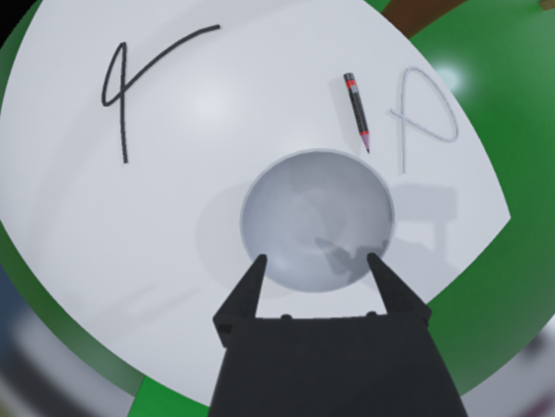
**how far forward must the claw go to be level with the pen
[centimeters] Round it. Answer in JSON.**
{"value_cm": 9}

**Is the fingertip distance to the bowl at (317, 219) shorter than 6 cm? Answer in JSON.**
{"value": false}

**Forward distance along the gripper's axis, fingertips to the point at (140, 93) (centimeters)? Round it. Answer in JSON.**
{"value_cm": 9}

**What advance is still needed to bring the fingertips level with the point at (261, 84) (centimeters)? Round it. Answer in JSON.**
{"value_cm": 10}

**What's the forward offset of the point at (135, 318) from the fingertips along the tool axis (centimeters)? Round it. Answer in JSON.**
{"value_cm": 9}

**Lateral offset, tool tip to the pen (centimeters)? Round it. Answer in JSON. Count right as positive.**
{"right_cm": 4}

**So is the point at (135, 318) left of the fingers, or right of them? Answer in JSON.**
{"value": "left"}

